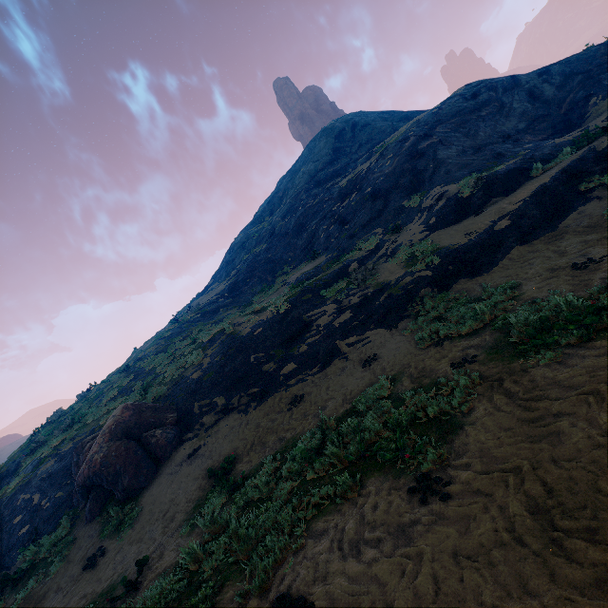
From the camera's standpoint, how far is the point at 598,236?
782 cm

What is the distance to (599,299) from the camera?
16.7ft

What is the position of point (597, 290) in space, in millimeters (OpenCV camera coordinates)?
(5231, -246, 5426)

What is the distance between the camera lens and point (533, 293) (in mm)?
7121

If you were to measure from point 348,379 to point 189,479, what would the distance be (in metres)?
5.68

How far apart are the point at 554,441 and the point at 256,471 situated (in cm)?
626

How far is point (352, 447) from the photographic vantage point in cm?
546

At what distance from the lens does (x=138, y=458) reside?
1082cm

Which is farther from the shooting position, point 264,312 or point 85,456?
point 264,312

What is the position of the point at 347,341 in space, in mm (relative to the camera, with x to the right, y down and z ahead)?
(1605, 1393, 11289)

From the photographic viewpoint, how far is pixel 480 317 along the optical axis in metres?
7.25

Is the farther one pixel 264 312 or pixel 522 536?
pixel 264 312

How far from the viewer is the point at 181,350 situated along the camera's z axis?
19844 millimetres

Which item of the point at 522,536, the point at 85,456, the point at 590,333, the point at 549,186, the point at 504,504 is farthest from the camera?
the point at 85,456

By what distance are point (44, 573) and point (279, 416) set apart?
867 cm

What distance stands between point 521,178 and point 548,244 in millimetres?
6371

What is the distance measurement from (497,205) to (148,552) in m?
15.9

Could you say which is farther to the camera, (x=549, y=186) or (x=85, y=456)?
(x=85, y=456)

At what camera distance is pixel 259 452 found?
8.30 m

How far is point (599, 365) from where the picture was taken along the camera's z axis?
392 centimetres

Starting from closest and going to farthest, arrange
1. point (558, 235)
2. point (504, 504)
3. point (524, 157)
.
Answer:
point (504, 504), point (558, 235), point (524, 157)

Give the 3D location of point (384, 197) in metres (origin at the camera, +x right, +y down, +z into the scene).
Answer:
(5.22, -6.95, 19.78)

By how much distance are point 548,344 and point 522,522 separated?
10.6ft
